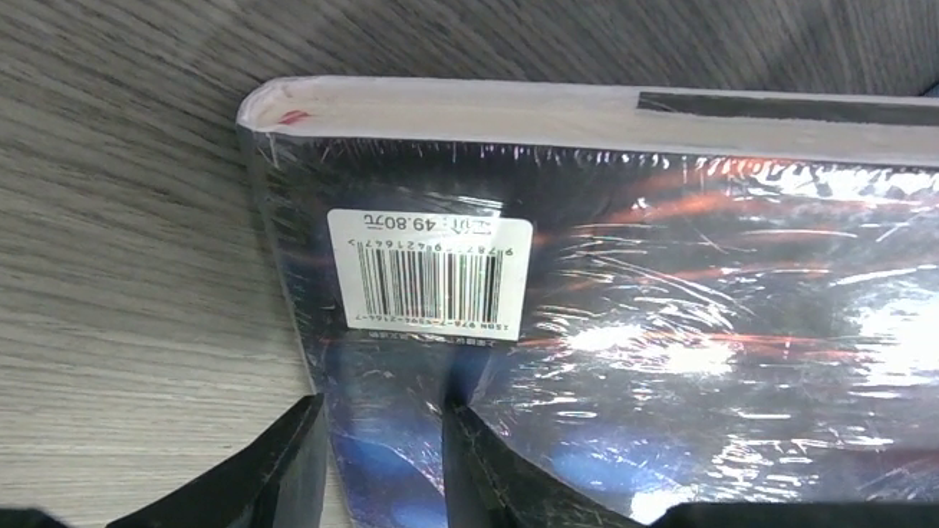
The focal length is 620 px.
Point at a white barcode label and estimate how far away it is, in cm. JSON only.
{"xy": [432, 269], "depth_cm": 11.5}
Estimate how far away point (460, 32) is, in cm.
12.0
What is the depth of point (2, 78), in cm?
8.9
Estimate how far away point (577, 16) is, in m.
0.131
